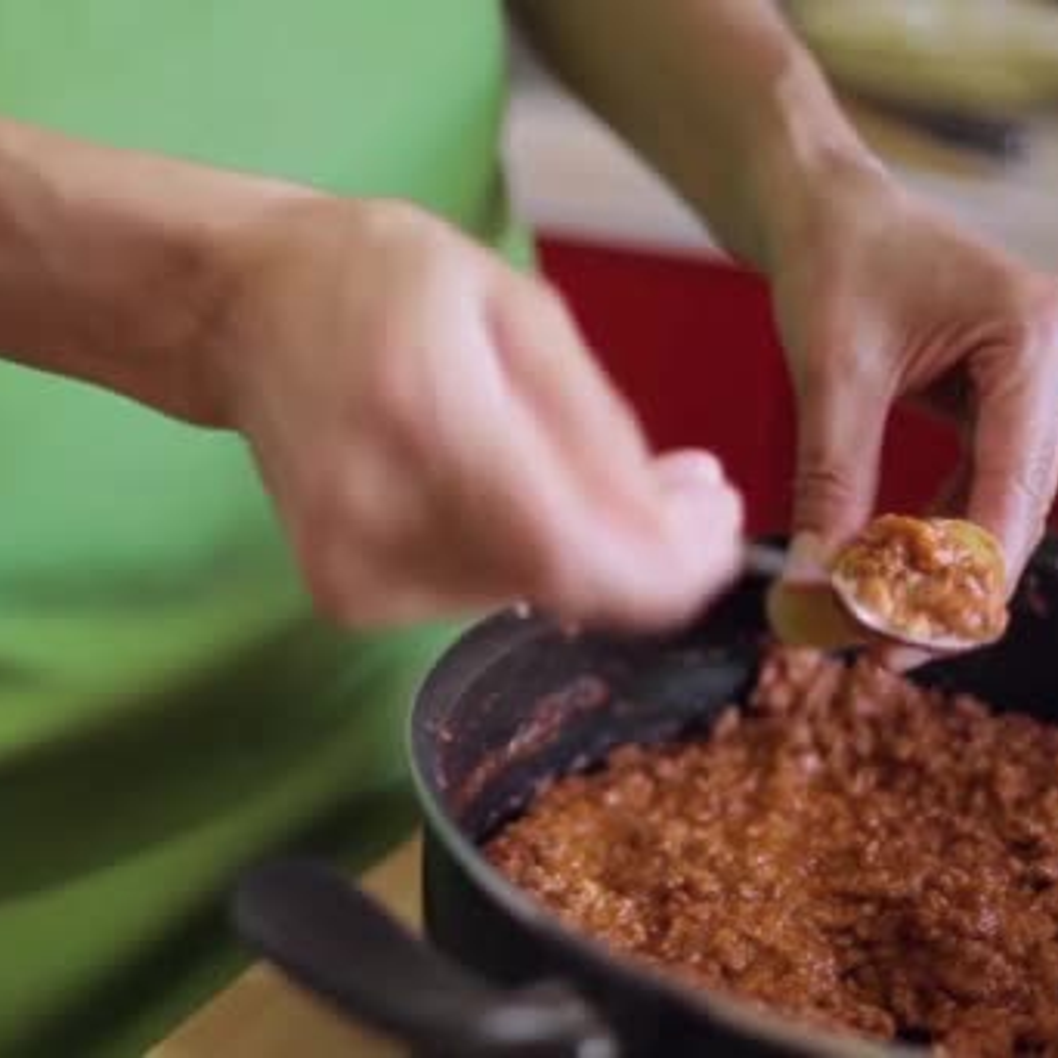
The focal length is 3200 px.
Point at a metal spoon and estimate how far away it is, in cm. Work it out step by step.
Pixel: (877, 610)
Endpoints: (771, 620), (1003, 573)
Span in pixels = √((1003 - 771)² + (620 - 573)²) = 237 px
Physical span ≈ 6.8 cm
Depth = focal length × physical span / span in pixels = 3200 × 6.8 / 237 = 91.8 cm
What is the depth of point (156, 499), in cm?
99.0
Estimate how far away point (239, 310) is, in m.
0.709
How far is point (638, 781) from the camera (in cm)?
99.7
